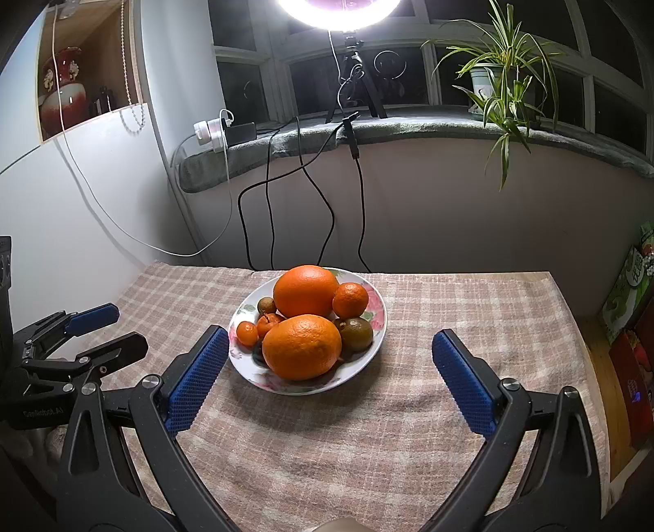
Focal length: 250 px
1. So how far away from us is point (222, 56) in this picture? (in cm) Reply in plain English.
Point (222, 56) appears at a camera distance of 63.1 centimeters.
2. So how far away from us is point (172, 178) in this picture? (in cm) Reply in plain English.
Point (172, 178) appears at a camera distance of 54.6 centimeters.
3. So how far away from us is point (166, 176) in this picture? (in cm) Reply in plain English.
Point (166, 176) appears at a camera distance of 54.0 centimeters.
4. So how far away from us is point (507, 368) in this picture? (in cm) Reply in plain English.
Point (507, 368) appears at a camera distance of 19.2 centimeters.
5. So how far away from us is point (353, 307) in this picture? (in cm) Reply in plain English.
Point (353, 307) appears at a camera distance of 23.8 centimeters.
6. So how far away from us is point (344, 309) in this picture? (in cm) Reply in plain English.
Point (344, 309) appears at a camera distance of 24.0 centimeters.
